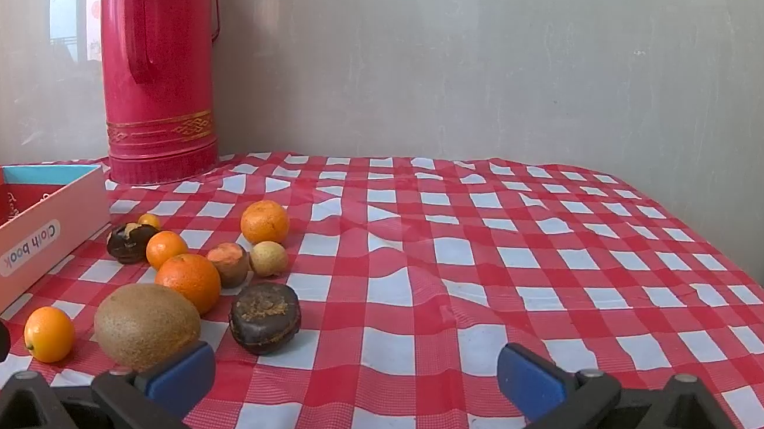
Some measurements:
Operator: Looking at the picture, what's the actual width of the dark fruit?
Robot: 4.0 cm
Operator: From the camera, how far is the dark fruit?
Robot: 22.8 cm
